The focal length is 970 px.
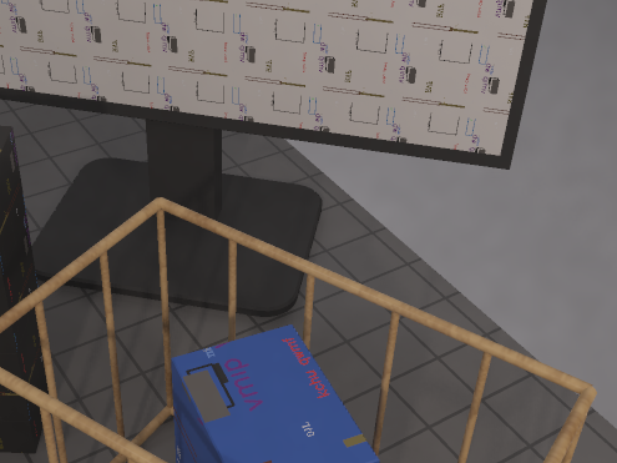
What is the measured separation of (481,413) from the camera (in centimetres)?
67.3

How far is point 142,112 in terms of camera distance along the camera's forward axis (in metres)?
0.740

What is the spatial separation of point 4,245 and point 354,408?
10.61 inches

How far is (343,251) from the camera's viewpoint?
0.807 meters

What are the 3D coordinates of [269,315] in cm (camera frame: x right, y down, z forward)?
(-2.9, 6.4, 73.5)

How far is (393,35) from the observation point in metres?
0.666

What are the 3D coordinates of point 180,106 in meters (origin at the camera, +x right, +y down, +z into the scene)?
(-0.097, -0.094, 0.730)

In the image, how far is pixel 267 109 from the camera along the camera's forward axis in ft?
2.357

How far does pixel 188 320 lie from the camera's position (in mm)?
731

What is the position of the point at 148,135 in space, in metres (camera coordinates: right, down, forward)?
(-0.126, -0.076, 0.763)

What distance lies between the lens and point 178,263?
767 mm

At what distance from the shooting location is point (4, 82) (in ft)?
2.442

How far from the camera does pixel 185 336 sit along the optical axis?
71.7 centimetres
